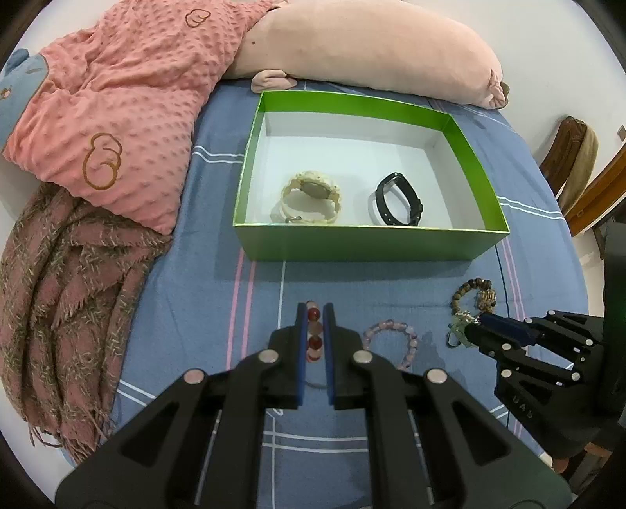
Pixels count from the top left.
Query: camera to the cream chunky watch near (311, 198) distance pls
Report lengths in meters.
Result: Its depth is about 0.272 m.
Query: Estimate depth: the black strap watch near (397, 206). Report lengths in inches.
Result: 11.1 in, roughly.
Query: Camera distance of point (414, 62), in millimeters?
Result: It's 322 mm away.
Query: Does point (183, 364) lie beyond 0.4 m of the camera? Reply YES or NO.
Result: NO
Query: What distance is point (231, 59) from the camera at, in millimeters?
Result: 317 mm from the camera.
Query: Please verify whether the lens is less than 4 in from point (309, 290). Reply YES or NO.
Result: NO
